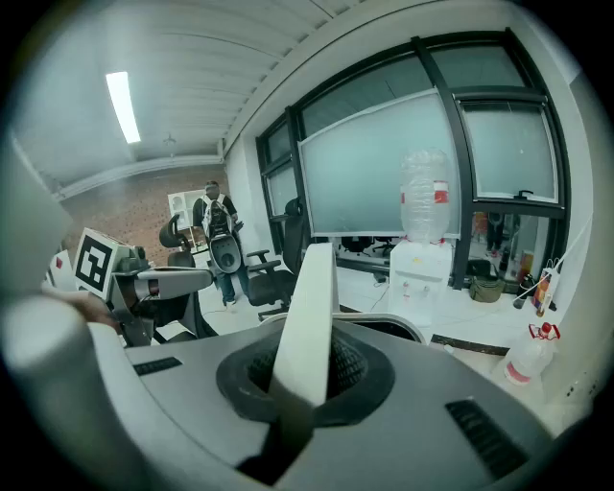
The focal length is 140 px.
Q: In this image, which is closer: the surface at [180, 227] or the white strap located at [309, 317]?
A: the white strap located at [309, 317]
Q: closer to camera: the surface at [224, 185] or the surface at [193, 195]?
A: the surface at [193, 195]
Q: Can you tell how far the surface at [190, 200] is from the camera?
A: 7.6 feet
Q: Range to the surface at [426, 269]?
A: 1.9 feet
